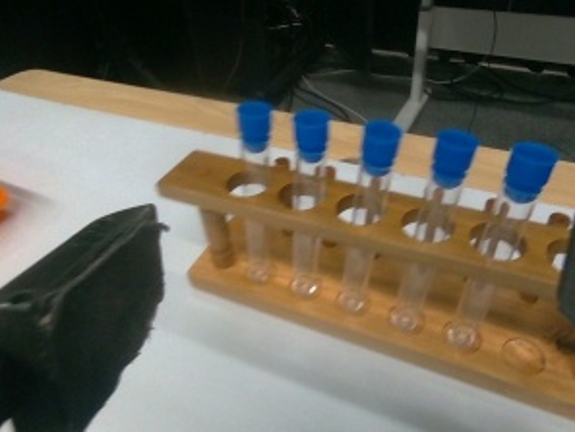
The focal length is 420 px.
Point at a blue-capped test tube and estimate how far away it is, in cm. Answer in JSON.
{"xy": [533, 159], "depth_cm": 15.1}
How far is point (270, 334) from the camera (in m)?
0.243
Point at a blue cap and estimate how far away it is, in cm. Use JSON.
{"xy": [455, 146], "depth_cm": 15.9}
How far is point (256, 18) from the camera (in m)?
1.507
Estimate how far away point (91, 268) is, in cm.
6.4
